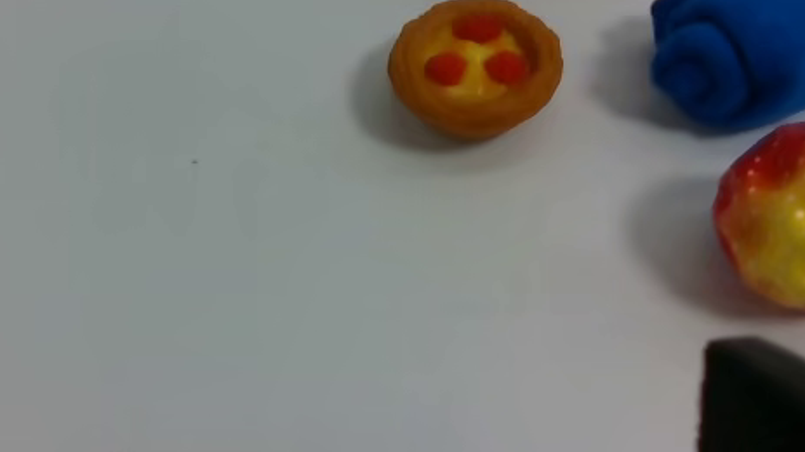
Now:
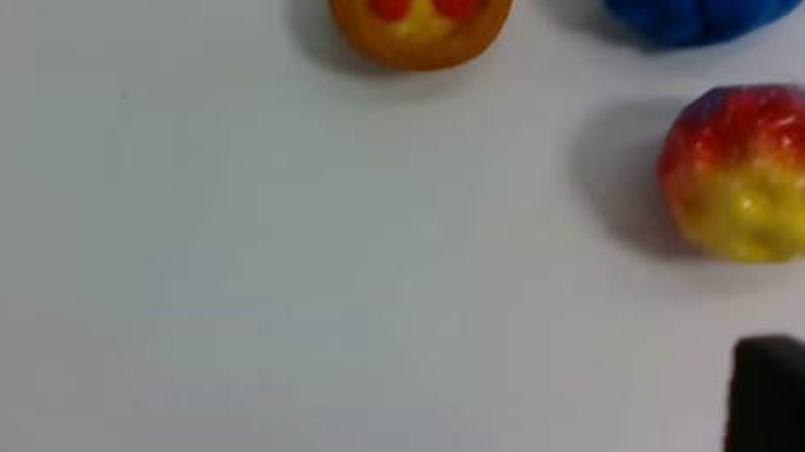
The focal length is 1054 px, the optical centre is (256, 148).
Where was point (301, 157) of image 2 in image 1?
[359, 215]
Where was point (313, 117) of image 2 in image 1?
[372, 182]
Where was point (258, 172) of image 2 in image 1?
[316, 227]
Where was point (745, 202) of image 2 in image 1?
[798, 213]
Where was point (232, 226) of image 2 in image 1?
[287, 272]
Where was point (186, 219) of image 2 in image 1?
[243, 265]
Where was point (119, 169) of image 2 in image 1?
[182, 219]
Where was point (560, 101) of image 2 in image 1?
[616, 176]
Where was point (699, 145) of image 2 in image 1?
[751, 172]
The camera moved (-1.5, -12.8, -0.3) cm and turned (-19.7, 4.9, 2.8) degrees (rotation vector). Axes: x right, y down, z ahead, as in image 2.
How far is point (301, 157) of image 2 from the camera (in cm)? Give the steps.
In image 1: (359, 215)
Lens distortion: small
Without the rotation = (359, 215) rotated by (19.7, -4.9, -2.8) degrees = (264, -158)
Shift in y = -158 - 157 = -315 px
Pixels from centre = -158 - 148 = -306 px
Depth = (focal length * move down - pixels from centre * move ahead) / shift = (1054 * (-12.8) - (-306) * (-0.3)) / (-315) = (-13491.2 - 91.8) / (-315) = -13583 / (-315) = 43.1 cm
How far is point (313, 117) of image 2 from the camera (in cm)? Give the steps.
In image 1: (372, 182)
Lens distortion: small
Without the rotation = (372, 182) rotated by (19.7, -4.9, -2.8) degrees = (276, -194)
Shift in y = -194 - 117 = -311 px
Pixels from centre = -194 - 148 = -342 px
Depth = (focal length * move down - pixels from centre * move ahead) / shift = (1054 * (-12.8) - (-342) * (-0.3)) / (-311) = (-13491.2 - 102.6) / (-311) = -13593.8 / (-311) = 43.7 cm
